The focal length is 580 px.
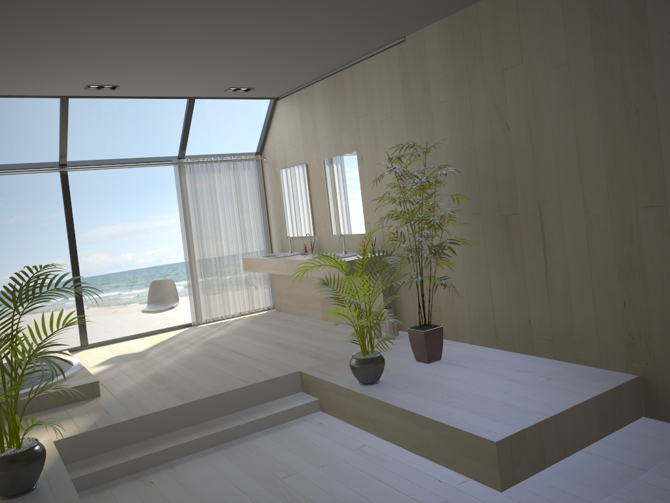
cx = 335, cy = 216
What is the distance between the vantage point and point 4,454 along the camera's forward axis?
2952mm

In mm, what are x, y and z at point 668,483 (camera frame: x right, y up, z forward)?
(1672, -1334, 2904)

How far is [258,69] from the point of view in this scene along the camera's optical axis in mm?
5832

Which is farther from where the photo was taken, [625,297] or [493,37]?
[493,37]

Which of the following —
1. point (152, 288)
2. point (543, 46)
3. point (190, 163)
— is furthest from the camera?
point (190, 163)

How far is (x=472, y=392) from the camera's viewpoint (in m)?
3.76

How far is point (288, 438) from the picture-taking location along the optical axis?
159 inches

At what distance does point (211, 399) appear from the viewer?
170 inches

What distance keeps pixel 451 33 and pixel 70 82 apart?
3553mm

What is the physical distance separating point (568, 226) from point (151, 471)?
10.6 feet

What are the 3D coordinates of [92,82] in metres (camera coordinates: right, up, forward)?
(-2.35, 1.30, 5.61)

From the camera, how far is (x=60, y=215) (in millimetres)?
15899

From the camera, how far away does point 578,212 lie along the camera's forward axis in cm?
397

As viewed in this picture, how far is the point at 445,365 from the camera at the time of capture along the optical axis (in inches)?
174

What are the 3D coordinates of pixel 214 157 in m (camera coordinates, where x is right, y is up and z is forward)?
(-1.57, 0.77, 7.57)

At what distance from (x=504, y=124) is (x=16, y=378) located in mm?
3606

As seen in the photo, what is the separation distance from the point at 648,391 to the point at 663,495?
1006mm

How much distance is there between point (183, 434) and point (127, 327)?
1352cm

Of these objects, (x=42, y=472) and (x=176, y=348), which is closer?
(x=42, y=472)

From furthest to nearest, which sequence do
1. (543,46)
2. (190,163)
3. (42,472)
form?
(190,163) > (543,46) > (42,472)

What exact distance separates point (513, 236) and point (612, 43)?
1523mm

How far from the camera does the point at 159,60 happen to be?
16.8 ft

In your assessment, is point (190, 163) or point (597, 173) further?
point (190, 163)
